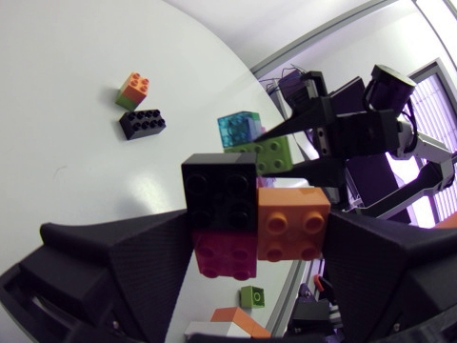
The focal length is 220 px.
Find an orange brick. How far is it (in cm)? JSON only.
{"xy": [292, 222], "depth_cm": 9.5}
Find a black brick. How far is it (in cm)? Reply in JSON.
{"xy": [221, 191], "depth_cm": 9.3}
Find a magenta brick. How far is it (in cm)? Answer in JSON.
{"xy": [226, 255], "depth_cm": 9.9}
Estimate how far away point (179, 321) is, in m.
0.168
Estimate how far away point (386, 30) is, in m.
1.763
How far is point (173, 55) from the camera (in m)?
0.445
